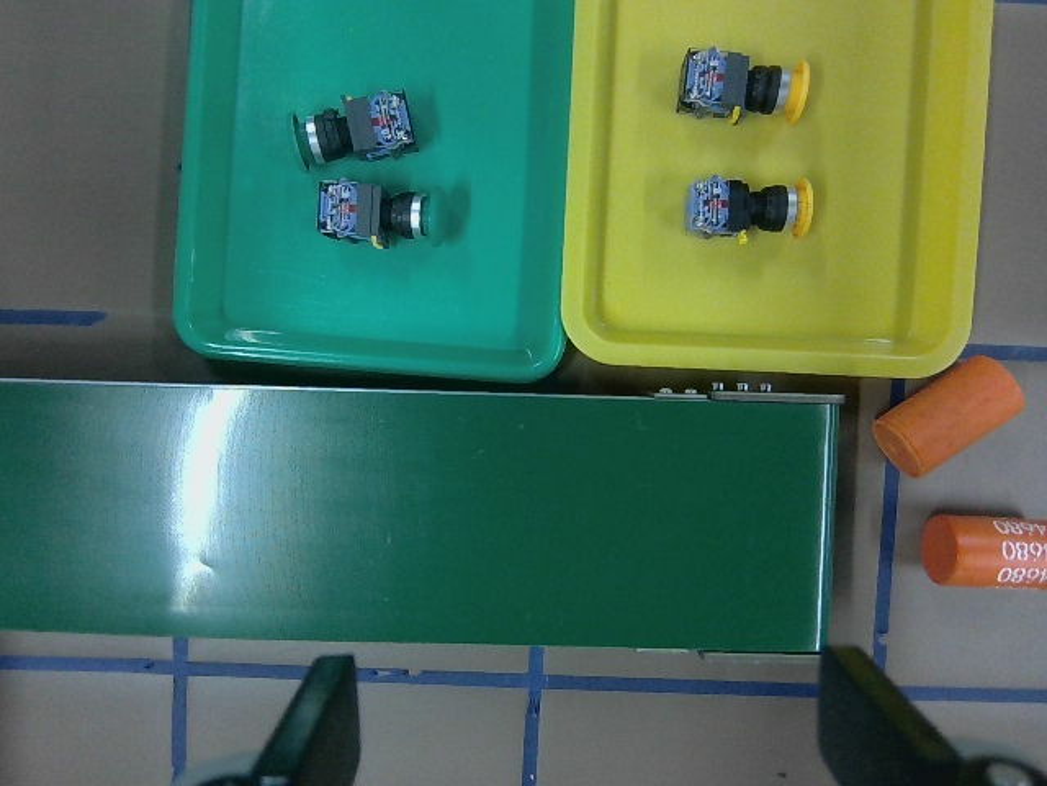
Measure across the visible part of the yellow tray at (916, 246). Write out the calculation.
Actual size ≈ 26.7 cm
Edges: (568, 171), (980, 191)
Size in the image = sqrt((980 - 568)^2 + (191 - 171)^2) = 412 px
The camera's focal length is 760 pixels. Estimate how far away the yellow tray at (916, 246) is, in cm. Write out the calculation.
Depth = focal length * actual size / size in the image = 760 * 26.7 / 412 = 49.3 cm
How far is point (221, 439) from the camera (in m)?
0.45
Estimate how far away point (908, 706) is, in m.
0.12
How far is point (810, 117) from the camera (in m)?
0.51
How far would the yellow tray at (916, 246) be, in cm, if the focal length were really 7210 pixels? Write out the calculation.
Depth = focal length * actual size / size in the image = 7210 * 26.7 / 412 = 467.2 cm
